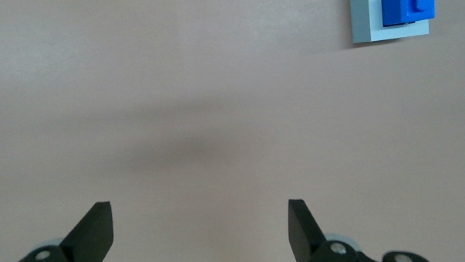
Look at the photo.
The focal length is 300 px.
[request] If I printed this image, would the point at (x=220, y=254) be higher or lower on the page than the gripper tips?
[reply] lower
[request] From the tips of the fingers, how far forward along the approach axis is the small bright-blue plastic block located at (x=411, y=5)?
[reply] 28.3 centimeters
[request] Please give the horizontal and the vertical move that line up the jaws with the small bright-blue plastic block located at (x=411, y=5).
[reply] right by 27.6 centimeters / up by 14.7 centimeters
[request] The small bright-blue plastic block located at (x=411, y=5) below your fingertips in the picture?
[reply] no
